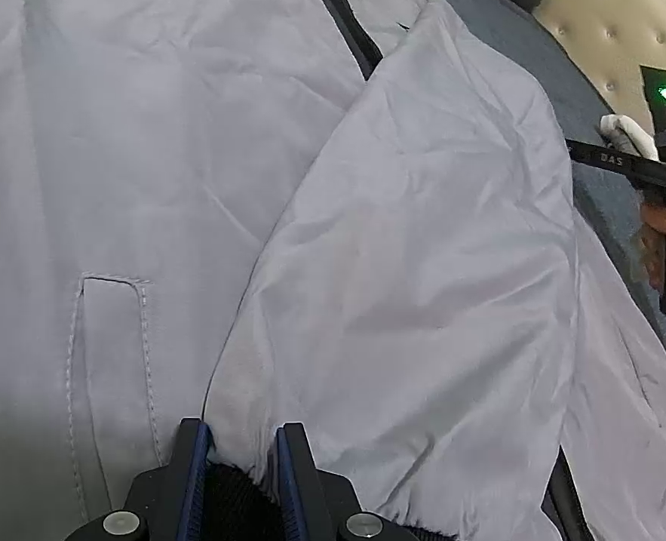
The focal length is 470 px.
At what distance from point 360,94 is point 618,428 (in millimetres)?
218

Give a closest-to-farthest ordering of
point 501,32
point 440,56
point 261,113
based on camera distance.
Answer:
point 261,113, point 440,56, point 501,32

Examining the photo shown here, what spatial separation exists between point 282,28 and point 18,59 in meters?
0.135

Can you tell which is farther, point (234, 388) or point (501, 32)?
point (501, 32)

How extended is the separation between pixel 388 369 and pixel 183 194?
0.263ft

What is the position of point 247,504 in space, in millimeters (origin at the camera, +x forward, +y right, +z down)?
(99, -19, 55)

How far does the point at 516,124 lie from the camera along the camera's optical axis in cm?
30.0

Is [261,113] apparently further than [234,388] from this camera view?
Yes

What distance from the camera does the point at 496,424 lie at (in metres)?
0.154

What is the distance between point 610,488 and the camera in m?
0.181

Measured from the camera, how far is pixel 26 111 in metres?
0.099

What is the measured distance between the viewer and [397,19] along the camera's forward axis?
321 millimetres

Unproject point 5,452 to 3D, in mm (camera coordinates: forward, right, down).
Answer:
(69, -63, 35)

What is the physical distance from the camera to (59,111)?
107 mm

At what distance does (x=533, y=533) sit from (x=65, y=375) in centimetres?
17.1

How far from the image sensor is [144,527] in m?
0.065

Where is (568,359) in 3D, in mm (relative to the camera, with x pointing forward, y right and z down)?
(195, 112, 38)

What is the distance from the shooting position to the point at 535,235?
22.6cm

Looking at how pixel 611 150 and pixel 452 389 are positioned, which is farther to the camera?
pixel 611 150

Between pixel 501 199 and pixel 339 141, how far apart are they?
98 millimetres

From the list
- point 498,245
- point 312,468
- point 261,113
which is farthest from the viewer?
point 498,245

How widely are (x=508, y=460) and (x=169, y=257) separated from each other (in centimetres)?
13.4

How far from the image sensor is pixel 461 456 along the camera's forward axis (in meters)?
0.140
